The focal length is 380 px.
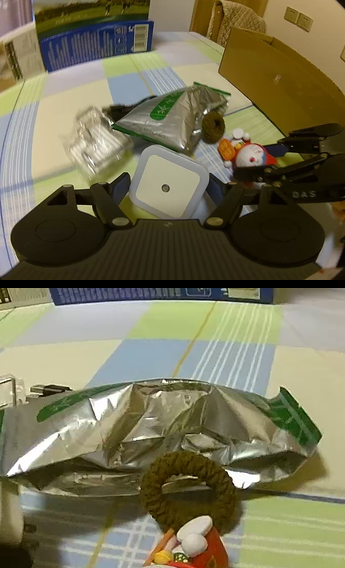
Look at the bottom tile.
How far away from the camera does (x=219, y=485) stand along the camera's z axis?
0.641 ft

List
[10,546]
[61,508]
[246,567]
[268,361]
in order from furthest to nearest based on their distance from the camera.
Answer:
[268,361] → [61,508] → [246,567] → [10,546]

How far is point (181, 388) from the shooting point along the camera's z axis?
8.47 inches

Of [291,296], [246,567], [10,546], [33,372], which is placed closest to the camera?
[10,546]

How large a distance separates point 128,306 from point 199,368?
0.573 ft

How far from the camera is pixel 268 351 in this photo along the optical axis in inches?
13.16

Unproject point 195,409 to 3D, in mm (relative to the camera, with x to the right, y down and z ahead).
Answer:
(13, -10, 214)

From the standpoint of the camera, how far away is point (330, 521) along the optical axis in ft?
0.643

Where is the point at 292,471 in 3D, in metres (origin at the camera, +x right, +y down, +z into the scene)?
(0.067, 0.023, 0.210)

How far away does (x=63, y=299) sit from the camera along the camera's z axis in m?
0.480

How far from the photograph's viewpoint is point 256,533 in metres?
0.196

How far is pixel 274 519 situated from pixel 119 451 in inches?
3.58

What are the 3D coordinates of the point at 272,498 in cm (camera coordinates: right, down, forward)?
(5.7, 3.9, 21.3)

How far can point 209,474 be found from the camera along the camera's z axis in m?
0.195

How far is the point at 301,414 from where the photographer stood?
222 millimetres

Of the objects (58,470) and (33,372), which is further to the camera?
(33,372)

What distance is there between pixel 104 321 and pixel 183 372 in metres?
0.151

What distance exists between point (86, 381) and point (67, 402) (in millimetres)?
127

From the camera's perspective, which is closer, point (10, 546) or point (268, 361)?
point (10, 546)

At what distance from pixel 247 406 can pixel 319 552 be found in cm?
8.9

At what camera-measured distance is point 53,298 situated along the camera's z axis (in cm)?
48.2

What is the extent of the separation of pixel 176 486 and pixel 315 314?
11.44 inches
